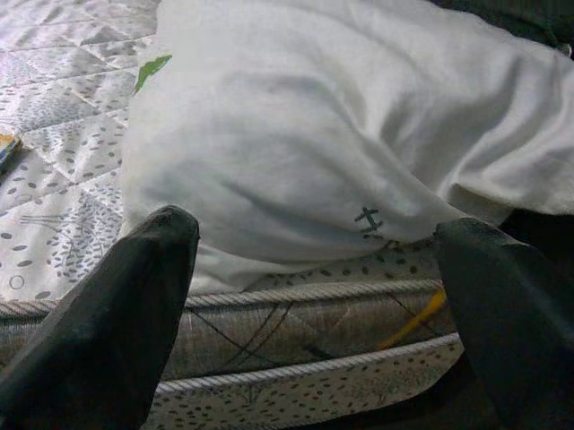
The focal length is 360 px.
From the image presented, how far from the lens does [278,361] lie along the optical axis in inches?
11.44

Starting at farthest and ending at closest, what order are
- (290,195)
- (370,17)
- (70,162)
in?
(70,162)
(370,17)
(290,195)

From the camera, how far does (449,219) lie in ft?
0.80

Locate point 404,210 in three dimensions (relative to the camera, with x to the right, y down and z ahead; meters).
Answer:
(0.076, 0.000, 0.237)

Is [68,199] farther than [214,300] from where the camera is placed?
Yes

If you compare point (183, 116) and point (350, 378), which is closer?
point (183, 116)

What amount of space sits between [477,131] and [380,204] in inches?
3.03

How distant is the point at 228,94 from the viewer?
0.23m

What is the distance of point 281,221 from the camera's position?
24.2 cm

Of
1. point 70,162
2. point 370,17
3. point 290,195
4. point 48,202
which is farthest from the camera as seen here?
point 70,162

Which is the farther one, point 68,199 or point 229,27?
point 68,199

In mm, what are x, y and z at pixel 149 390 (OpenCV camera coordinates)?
(-27, 35, 72)

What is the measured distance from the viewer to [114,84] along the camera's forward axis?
1.651 feet

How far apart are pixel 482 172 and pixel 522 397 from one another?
0.646 feet

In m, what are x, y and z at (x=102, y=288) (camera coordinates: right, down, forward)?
(-0.031, 0.013, 0.062)

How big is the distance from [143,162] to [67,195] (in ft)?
0.42

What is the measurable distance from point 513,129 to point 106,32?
670 millimetres

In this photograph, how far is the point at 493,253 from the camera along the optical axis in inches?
2.98

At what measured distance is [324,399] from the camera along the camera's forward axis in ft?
1.17

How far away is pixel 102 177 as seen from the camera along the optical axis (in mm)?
352

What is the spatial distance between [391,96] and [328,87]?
0.04 metres

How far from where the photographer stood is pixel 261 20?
274mm

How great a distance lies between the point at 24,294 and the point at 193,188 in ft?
0.45
